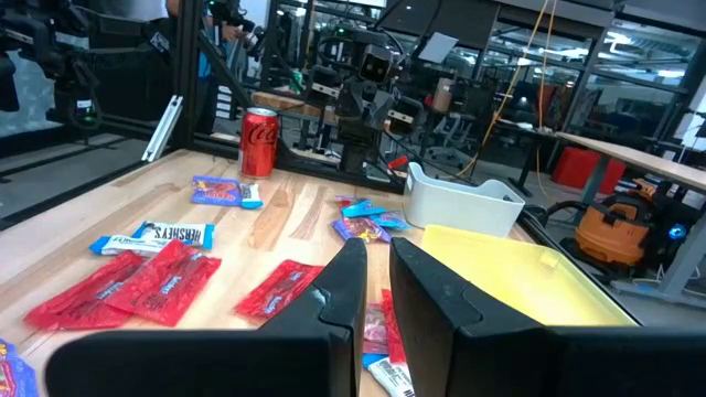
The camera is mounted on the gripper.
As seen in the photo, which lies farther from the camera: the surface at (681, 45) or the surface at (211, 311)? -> surface at (681, 45)
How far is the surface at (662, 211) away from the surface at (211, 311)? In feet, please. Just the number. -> 11.0
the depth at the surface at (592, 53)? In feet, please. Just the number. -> 14.2
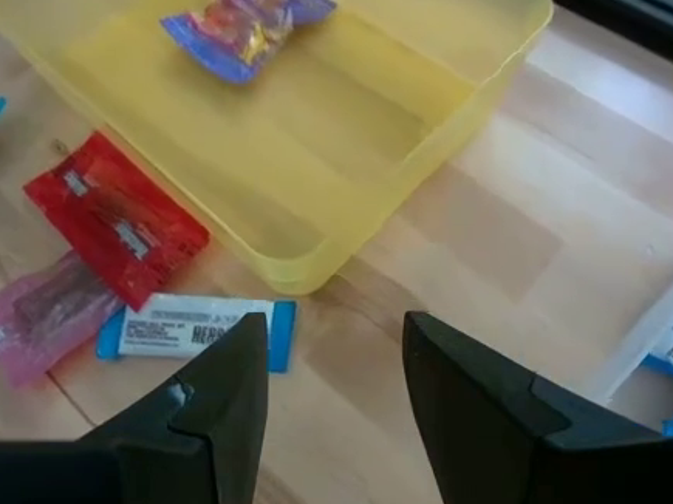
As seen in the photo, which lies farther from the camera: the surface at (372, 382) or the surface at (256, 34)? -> surface at (256, 34)
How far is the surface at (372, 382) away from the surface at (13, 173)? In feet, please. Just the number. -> 0.8
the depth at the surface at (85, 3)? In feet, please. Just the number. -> 1.0
